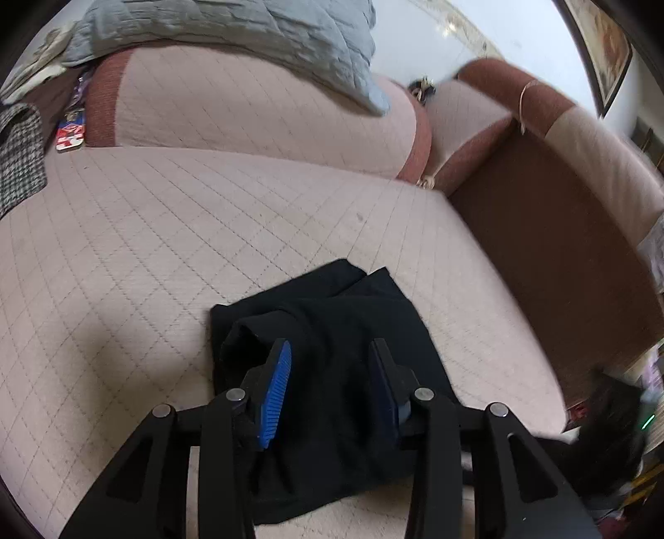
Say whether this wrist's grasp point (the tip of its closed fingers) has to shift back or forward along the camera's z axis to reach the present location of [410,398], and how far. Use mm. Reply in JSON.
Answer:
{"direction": "back", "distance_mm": 58}

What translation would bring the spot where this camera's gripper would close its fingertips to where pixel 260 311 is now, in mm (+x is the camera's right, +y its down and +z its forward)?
(-59, -6, 84)

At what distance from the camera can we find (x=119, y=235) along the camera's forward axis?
7.89 inches

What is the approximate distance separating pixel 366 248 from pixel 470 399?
25.1 cm

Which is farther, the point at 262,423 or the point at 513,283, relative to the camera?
the point at 513,283

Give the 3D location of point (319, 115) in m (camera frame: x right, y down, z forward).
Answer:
(-0.018, -0.305, 0.409)

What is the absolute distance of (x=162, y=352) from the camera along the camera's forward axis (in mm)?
166

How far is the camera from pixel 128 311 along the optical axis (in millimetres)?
168

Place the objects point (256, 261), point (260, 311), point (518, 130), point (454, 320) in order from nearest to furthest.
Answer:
point (260, 311)
point (256, 261)
point (454, 320)
point (518, 130)

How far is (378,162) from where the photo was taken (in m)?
0.530

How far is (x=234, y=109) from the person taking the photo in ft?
1.131

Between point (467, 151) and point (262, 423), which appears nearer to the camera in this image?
point (262, 423)

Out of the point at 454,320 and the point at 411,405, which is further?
the point at 454,320

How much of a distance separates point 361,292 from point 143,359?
0.706ft

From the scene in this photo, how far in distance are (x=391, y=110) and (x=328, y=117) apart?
0.156 metres

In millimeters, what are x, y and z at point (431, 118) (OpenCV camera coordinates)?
(307, -481, 615)

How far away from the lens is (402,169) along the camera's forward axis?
56.7cm

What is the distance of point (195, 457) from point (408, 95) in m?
0.790

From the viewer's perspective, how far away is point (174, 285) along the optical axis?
20.3cm

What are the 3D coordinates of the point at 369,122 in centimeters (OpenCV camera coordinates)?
(8.2, -32.0, 45.1)

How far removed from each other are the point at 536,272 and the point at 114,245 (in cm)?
77.1

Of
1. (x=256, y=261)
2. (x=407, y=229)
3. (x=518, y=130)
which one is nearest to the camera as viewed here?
(x=256, y=261)

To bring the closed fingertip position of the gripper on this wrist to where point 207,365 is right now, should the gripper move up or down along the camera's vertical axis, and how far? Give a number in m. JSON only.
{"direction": "down", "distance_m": 0.035}

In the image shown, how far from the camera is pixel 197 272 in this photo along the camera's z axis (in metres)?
0.222

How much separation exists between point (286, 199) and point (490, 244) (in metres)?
0.550

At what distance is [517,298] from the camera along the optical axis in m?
0.500

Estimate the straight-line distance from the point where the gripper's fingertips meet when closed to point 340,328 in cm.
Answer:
6.9
